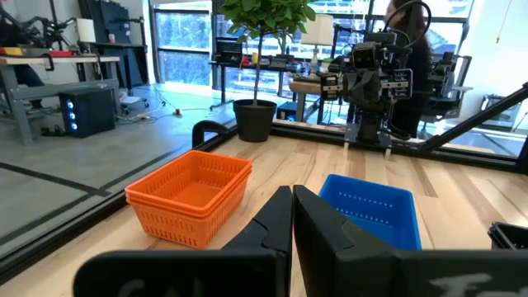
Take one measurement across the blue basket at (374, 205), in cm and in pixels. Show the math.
Physical size ≈ 13.0 cm
Edge pixels: (328, 177), (417, 228)
Size in the image = √((417 - 328)² + (228 - 177)²) = 103 px
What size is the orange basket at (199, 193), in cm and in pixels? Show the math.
Physical size ≈ 13.8 cm
Edge pixels: (140, 180), (236, 208)
Size in the image = √((236 - 140)² + (208 - 180)²) = 100 px
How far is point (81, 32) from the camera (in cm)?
325.9
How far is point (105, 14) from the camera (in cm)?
366.1
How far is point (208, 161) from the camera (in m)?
0.449
